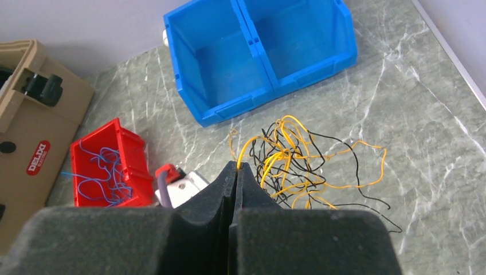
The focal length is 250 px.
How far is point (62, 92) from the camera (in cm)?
51.4
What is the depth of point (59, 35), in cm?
59.0
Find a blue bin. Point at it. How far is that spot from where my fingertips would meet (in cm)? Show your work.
Where the fingertips would meet: at (237, 167), depth ≈ 14.9 cm
Blue bin: at (255, 48), depth ≈ 40.6 cm
Forward = object depth − fingertip depth = 40.6 − 14.9 = 25.7 cm
Right of the fingertips ≈ 1.9 cm
Down from the fingertips ≈ -16.1 cm
Total distance = √(forward² + right² + down²) = √(25.7² + 1.9² + (-16.1)²) = 30.4 cm
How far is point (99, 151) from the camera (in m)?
0.531
